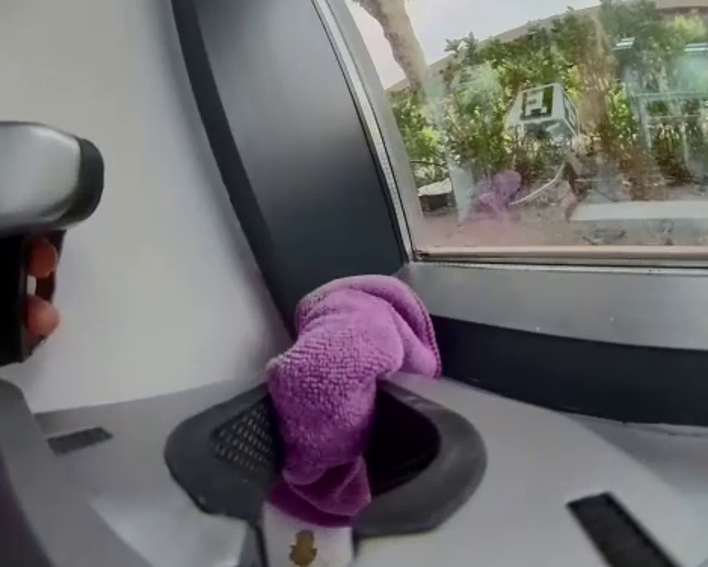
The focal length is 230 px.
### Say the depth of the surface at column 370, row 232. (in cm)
Depth: 17.2 cm.

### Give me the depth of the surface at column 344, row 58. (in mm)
Around 134 mm.

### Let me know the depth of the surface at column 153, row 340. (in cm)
11.2 cm or so.

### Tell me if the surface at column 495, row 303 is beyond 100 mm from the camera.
Yep

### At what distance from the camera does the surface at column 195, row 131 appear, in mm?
The surface at column 195, row 131 sits about 110 mm away.

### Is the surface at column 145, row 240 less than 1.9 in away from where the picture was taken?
Nope

